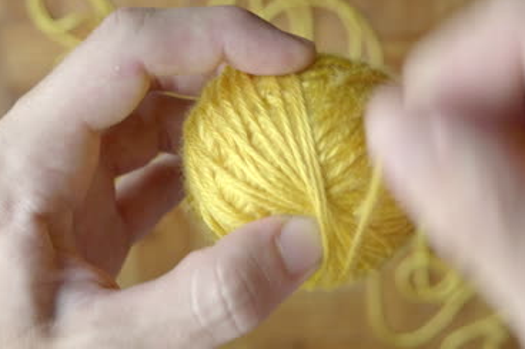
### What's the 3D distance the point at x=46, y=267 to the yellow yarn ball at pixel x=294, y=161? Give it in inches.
3 inches

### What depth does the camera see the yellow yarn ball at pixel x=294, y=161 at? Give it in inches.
9 inches

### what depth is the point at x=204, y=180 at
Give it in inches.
10 inches

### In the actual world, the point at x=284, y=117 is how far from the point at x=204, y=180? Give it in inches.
1 inch

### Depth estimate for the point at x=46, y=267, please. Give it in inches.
10 inches

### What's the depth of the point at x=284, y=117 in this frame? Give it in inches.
9 inches

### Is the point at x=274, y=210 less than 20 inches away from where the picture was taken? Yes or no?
Yes

